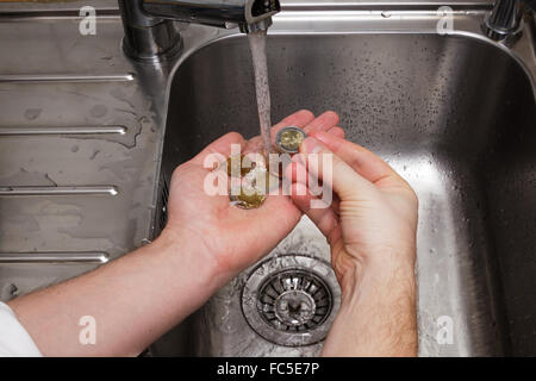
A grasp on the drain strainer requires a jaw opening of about 112 mm.
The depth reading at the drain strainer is 924 mm.
